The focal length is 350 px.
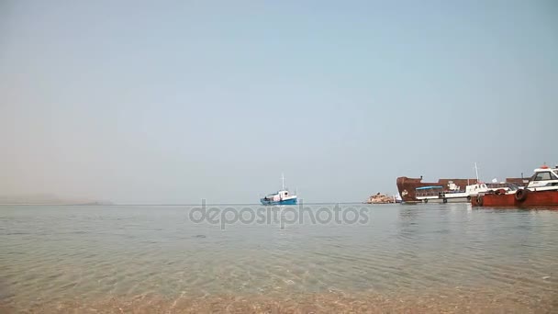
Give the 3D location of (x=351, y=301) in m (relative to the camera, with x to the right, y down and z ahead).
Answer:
(1.20, 2.41, 5.87)

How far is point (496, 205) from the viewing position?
4062 cm

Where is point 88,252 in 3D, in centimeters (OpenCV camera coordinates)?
(-657, 328, 1214)

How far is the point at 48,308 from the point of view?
18.7 ft

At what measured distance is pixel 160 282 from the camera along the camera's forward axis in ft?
24.5

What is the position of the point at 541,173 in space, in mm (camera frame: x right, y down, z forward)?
(27128, 1657, 36281)

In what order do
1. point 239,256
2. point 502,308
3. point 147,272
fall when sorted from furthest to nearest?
point 239,256
point 147,272
point 502,308

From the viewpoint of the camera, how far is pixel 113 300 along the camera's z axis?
6.12 meters

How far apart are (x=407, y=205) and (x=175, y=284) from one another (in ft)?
253

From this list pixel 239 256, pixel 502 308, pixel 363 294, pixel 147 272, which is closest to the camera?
pixel 502 308

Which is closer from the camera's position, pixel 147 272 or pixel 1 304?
pixel 1 304

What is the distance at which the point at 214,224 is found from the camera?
26906 mm

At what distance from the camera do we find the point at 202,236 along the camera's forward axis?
17.7m

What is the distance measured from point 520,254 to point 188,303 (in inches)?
353

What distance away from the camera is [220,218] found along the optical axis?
3591cm

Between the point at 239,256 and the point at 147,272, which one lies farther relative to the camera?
the point at 239,256

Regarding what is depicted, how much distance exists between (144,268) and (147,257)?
6.35 ft

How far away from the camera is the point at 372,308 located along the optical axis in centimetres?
547

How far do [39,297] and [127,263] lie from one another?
3.59 meters

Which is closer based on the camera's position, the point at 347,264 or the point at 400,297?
the point at 400,297

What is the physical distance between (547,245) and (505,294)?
699cm

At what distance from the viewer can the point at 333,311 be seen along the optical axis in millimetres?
5371

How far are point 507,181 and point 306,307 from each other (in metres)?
88.2
